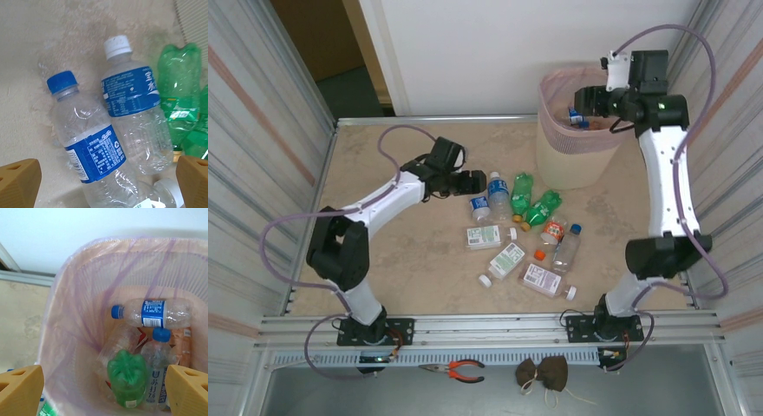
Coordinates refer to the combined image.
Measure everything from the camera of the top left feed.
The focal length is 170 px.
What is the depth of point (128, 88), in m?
0.179
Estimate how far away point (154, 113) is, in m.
0.190
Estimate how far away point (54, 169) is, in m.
0.200
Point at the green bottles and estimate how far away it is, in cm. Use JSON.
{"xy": [181, 99], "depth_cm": 21.5}
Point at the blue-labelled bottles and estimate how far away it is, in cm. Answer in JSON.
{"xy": [94, 143], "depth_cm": 16.5}
